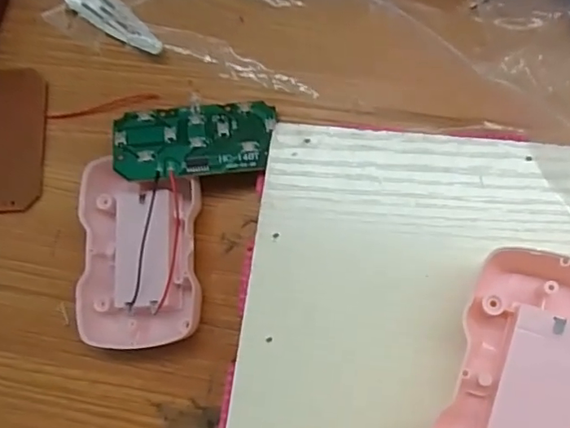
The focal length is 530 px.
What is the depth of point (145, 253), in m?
0.23
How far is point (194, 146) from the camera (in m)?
0.24
